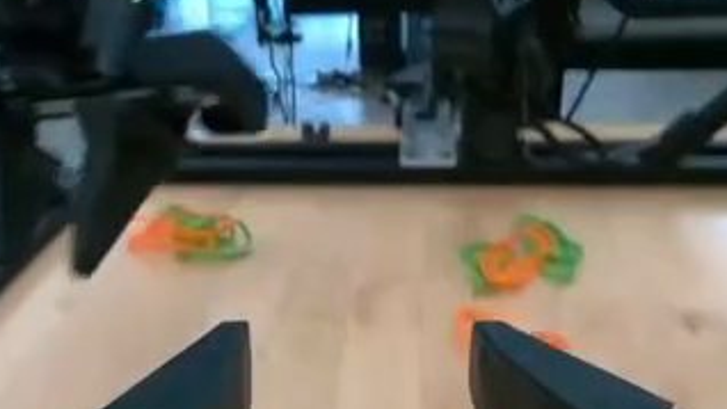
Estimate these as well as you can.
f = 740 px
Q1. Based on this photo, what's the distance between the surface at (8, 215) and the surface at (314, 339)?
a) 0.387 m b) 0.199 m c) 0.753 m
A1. b) 0.199 m

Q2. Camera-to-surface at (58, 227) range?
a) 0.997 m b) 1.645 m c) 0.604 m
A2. c) 0.604 m

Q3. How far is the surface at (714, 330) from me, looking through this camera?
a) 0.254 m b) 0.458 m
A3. b) 0.458 m

